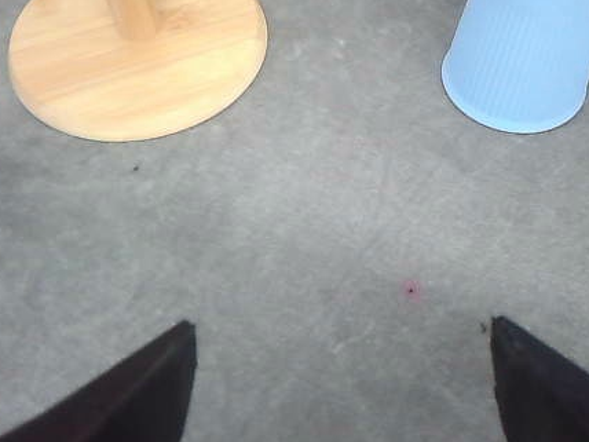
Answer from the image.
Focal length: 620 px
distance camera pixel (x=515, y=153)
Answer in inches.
13.0 inches.
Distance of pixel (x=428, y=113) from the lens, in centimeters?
34.8 centimeters.
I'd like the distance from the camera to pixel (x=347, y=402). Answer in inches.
10.7 inches.
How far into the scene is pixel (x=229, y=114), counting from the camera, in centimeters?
35.3 centimeters.
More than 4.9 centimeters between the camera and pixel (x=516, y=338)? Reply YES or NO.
YES.
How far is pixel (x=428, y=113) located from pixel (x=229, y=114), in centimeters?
11.3 centimeters.
